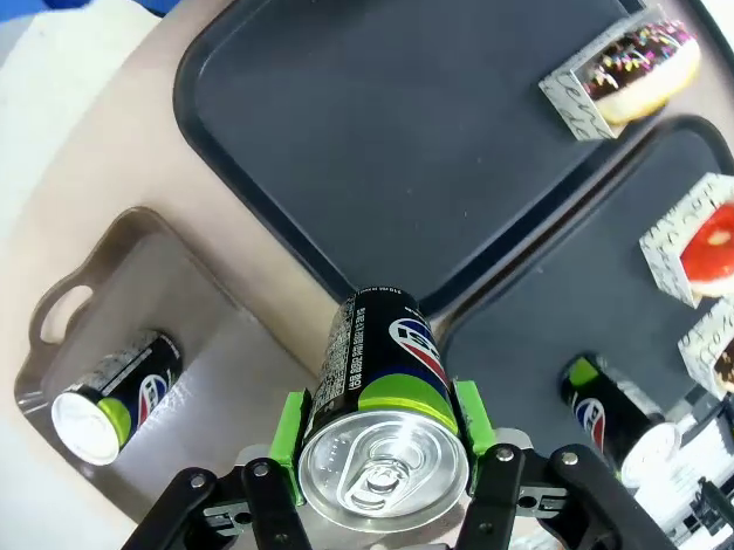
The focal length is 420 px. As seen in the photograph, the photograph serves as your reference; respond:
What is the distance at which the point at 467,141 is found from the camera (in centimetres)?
27.8

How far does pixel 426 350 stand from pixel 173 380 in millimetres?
233

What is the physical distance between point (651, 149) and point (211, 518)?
0.364 metres

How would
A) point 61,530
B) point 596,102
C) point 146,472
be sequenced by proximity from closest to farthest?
point 596,102 → point 146,472 → point 61,530

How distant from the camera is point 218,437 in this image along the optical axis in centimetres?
33.9

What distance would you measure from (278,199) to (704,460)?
850mm

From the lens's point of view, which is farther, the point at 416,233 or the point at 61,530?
the point at 61,530

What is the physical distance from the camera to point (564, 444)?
34.6 centimetres

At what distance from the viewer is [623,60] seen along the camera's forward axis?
195 millimetres

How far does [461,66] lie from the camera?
0.264m

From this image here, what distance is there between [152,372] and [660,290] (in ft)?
1.346

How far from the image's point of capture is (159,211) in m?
0.290

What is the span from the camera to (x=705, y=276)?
0.757 ft

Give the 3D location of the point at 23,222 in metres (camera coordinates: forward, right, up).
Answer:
(0.290, -0.307, 0.048)

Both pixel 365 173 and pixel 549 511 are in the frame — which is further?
pixel 365 173

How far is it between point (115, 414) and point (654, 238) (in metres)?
0.400

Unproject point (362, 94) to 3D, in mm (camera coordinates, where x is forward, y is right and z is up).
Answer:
(269, -3, 122)

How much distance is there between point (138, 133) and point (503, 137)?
0.874 feet

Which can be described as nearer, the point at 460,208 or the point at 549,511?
the point at 549,511

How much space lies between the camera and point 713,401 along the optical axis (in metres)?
0.506

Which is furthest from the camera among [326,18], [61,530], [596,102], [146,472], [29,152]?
[61,530]

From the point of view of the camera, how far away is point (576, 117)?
252mm

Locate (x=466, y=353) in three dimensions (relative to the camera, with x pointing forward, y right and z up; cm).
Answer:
(31.9, 7.7, -6.1)
